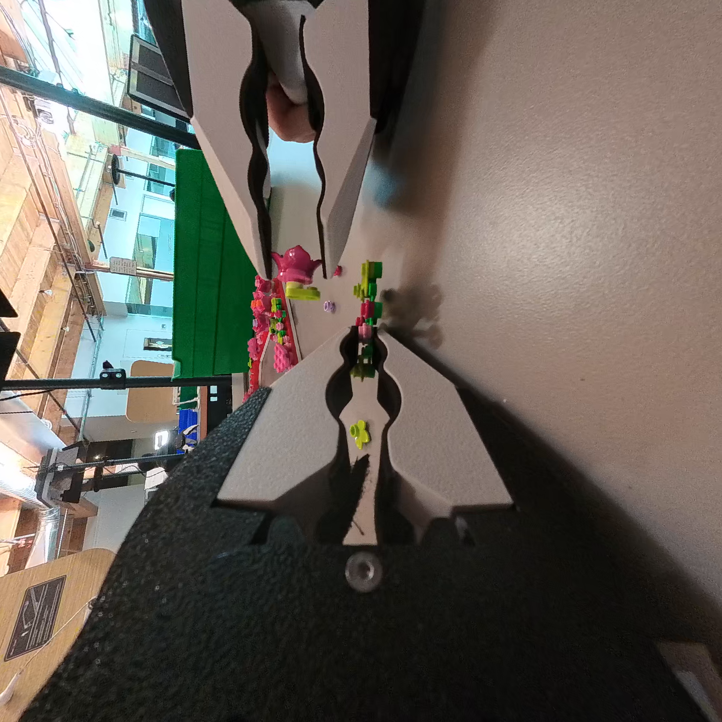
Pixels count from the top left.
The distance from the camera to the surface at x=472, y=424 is 8.3 cm.
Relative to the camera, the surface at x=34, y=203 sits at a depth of 482.4 cm.
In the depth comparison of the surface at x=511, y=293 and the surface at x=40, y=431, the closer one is the surface at x=511, y=293.
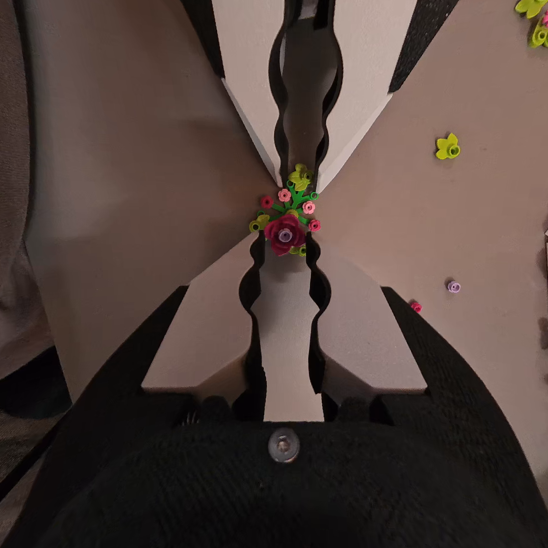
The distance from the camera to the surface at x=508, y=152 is 15.8 cm.
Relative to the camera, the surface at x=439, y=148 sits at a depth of 15.5 cm.
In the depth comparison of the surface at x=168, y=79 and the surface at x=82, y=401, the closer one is the surface at x=82, y=401.
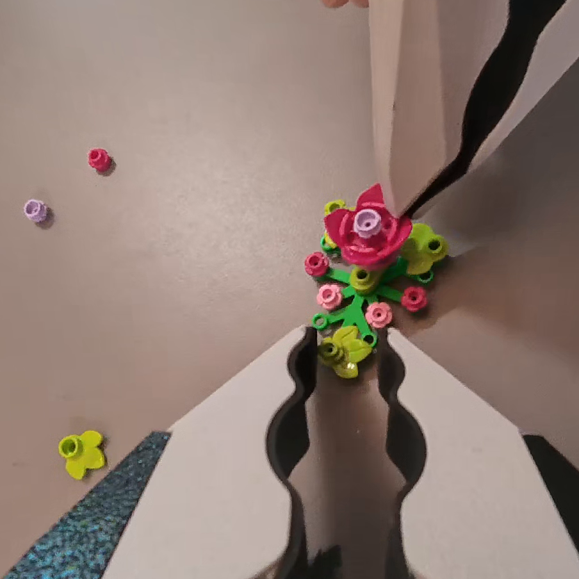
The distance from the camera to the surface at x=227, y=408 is 10.0 cm.
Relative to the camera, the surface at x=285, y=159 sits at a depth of 18.5 cm.
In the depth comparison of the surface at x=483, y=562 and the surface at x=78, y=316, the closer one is the surface at x=483, y=562.
